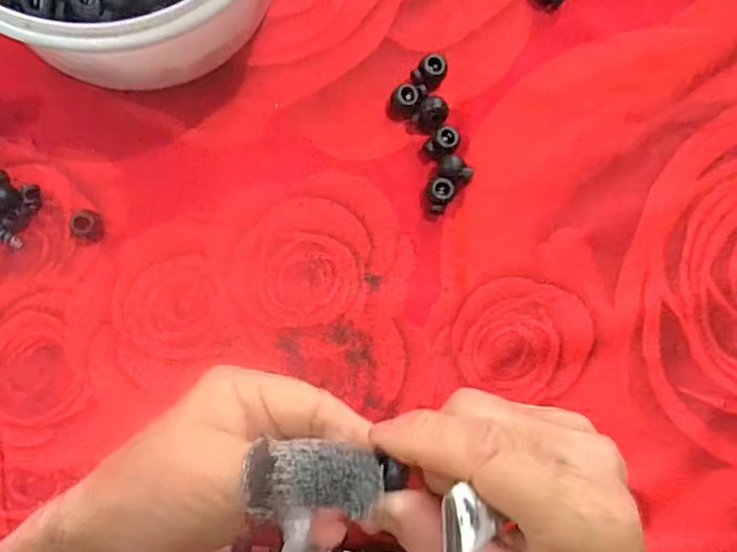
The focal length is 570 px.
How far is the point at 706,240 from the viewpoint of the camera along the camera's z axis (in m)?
0.318

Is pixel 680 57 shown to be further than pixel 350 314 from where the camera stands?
Yes

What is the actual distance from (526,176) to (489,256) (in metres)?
0.048

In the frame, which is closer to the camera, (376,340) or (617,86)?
(376,340)

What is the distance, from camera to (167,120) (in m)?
0.295

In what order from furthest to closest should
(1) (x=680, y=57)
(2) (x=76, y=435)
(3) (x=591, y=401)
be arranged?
(1) (x=680, y=57), (3) (x=591, y=401), (2) (x=76, y=435)

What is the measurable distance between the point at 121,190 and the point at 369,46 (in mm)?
154

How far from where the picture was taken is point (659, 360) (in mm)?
304

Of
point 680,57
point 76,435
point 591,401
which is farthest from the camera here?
point 680,57

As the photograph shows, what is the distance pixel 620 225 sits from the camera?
0.315 metres

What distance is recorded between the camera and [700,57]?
32.9cm

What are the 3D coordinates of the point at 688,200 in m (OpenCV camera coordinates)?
(0.173, -0.041, 0.319)

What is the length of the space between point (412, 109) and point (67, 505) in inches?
9.56

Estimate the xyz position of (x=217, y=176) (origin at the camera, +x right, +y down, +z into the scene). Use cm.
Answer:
(-8.0, -5.2, 29.6)

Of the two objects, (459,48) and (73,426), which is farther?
(459,48)

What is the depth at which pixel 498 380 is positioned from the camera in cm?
29.4

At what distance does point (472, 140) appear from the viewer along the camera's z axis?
12.26 inches

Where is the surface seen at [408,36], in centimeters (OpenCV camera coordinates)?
(2.1, -13.1, 31.7)

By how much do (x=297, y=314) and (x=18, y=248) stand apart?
145 millimetres

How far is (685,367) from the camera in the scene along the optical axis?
0.305 metres

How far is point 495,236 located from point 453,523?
0.176 meters

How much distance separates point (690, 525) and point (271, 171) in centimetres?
28.3

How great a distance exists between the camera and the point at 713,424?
30.1 cm
